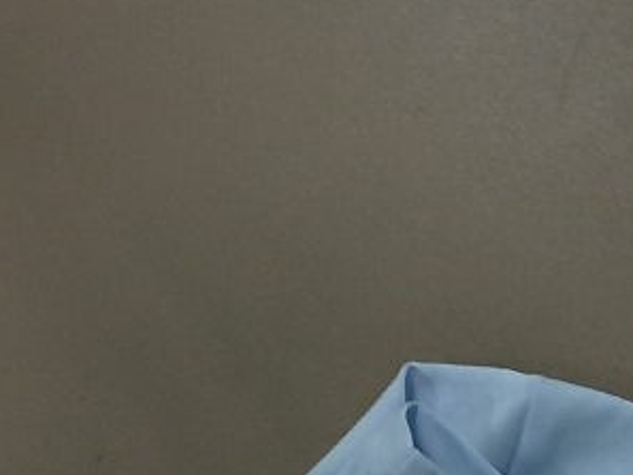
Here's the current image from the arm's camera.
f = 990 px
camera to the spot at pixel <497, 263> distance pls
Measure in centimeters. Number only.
28.8

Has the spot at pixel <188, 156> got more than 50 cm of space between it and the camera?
no

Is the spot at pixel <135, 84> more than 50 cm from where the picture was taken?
no

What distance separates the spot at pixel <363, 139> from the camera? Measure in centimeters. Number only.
31.9

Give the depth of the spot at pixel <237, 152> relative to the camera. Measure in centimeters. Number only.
33.7

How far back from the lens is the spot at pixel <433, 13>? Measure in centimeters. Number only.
32.2

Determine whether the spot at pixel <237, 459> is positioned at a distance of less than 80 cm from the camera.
yes

